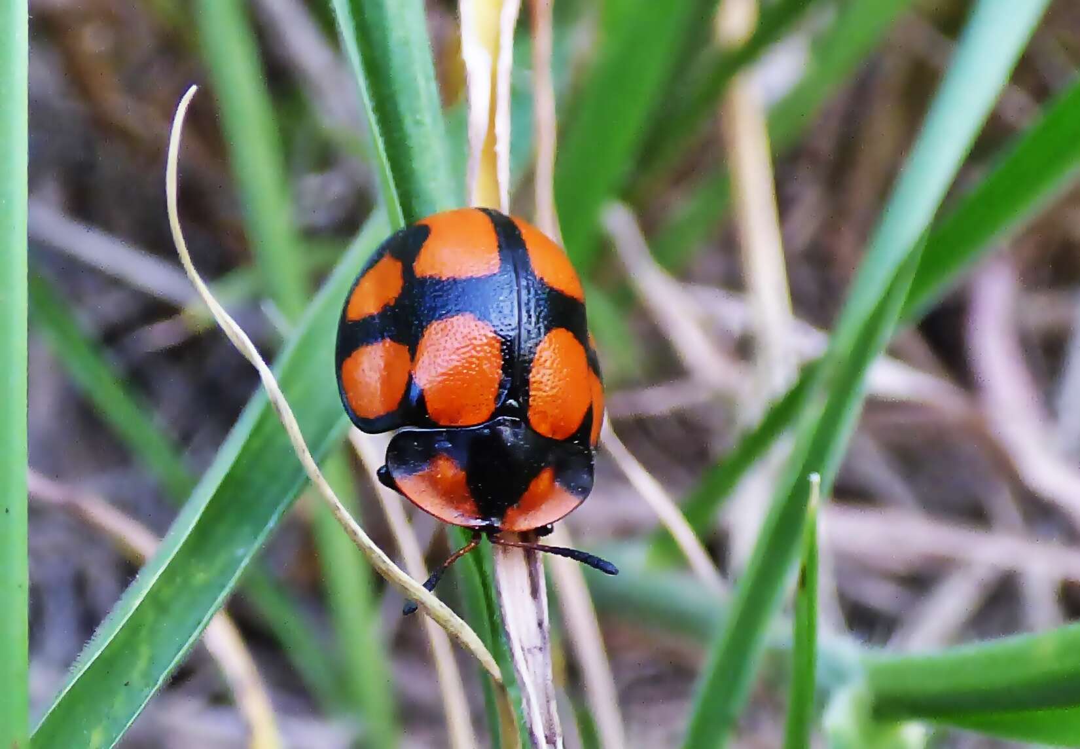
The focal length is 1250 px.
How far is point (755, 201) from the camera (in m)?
0.053
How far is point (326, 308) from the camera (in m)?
0.038
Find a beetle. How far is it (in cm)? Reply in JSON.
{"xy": [474, 374], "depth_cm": 3.9}
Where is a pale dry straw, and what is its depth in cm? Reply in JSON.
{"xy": [295, 428], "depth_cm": 3.1}
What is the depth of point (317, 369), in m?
0.037
